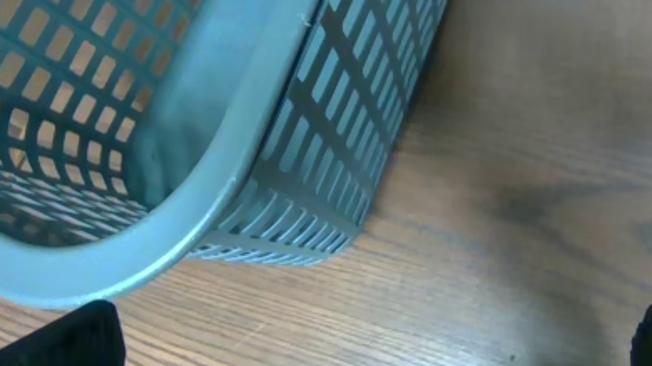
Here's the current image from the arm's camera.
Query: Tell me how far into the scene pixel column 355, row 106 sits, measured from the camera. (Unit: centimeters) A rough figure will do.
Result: 29
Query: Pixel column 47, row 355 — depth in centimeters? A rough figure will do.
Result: 9
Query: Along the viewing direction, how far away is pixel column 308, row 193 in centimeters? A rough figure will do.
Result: 27
